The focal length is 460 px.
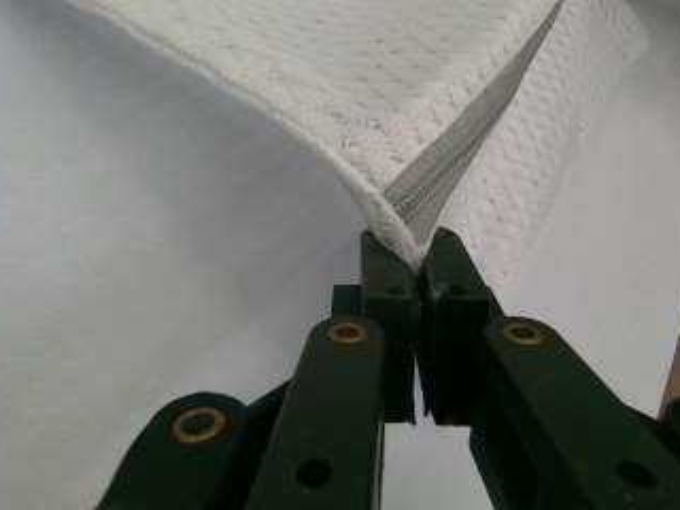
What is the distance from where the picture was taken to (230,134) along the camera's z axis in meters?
0.137

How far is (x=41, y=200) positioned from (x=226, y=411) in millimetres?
86

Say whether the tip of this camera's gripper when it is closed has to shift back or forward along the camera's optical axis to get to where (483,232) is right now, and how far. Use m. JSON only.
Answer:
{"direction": "forward", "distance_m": 0.049}

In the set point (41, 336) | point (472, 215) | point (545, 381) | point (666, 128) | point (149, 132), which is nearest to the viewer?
point (545, 381)

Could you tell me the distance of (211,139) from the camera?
0.136 m

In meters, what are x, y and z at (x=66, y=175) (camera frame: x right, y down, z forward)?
(-0.068, -0.020, 0.117)

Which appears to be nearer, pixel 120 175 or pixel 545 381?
pixel 545 381

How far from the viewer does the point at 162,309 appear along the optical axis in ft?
0.386

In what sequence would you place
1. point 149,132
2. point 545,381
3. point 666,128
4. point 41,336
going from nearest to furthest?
point 545,381
point 41,336
point 149,132
point 666,128

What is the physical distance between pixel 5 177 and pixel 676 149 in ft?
1.004

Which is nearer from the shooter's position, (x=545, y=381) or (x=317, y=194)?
(x=545, y=381)

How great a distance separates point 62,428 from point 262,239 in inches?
2.58

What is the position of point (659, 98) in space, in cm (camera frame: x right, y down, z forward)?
(18.7, -9.1, 26.0)

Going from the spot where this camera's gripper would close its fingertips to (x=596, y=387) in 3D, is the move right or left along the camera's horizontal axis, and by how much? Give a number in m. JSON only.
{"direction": "right", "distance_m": 0.018}

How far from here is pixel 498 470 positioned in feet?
0.217

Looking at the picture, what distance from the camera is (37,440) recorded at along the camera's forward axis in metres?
0.100

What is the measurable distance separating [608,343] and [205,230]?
162mm

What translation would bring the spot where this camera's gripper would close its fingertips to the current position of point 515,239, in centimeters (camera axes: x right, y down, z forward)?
(5.0, -1.2, 5.5)

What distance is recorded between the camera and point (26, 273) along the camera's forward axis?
0.108 meters

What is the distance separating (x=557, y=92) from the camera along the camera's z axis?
203 mm

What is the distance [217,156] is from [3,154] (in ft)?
0.167

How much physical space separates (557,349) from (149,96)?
12.3 cm

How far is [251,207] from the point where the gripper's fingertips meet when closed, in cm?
5.1

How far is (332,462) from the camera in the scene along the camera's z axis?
1.96 inches

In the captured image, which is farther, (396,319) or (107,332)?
(107,332)

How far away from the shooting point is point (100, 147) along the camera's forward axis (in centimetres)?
12.3

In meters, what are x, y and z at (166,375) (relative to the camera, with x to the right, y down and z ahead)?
(-0.042, 0.029, 0.114)
